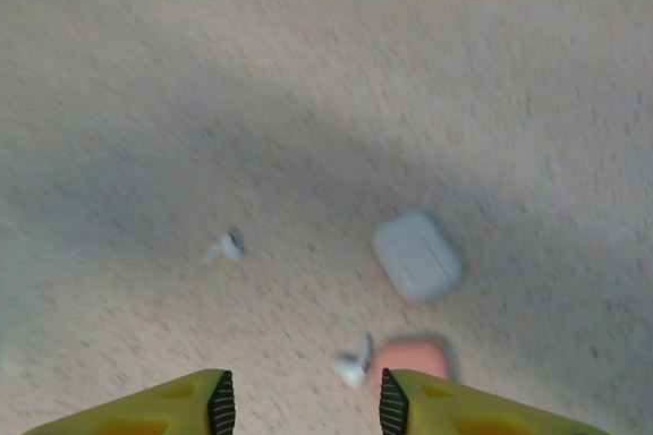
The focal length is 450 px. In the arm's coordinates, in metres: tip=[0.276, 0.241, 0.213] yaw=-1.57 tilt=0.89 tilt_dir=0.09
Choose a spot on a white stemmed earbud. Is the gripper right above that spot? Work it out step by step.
White stemmed earbud: pixel (352, 366)
Spot straight below the gripper: (345, 416)
Offset right in the picture ≈ 0.005 m
Offset up in the picture ≈ 0.029 m
Picture right, in the arm's axes = (cos(yaw), sin(yaw)) = (cos(-1.57), sin(-1.57)) = (0.001, -1.000)
Picture up, in the arm's axes = (-sin(yaw), cos(yaw)) = (1.000, 0.001)
Move = offset right × picture right + offset up × picture up = 0.005 × (0.001, -1.000) + 0.029 × (1.000, 0.001) = (0.029, -0.005) m
Goal = tip + move = (0.276, 0.241) + (0.029, -0.005) = (0.305, 0.236) m
Distance to move = √(0.029² + (-0.005)²) = 0.029 m
Lined up (within 0.02 m)? 0.029 ≥ 0.02, so no
